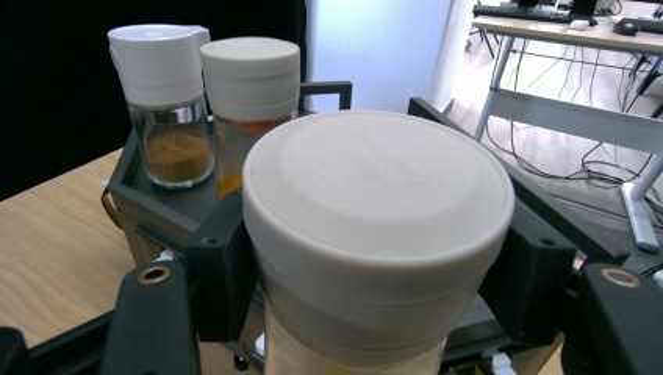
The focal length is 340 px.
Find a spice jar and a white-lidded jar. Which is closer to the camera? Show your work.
Spice jar: at (155, 50), depth ≈ 23.6 cm
White-lidded jar: at (380, 200), depth ≈ 5.6 cm
Compare the depths: 5.6 < 23.6
Closer to the camera: white-lidded jar
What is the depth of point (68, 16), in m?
1.053
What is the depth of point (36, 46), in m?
1.021
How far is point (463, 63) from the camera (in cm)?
321.5
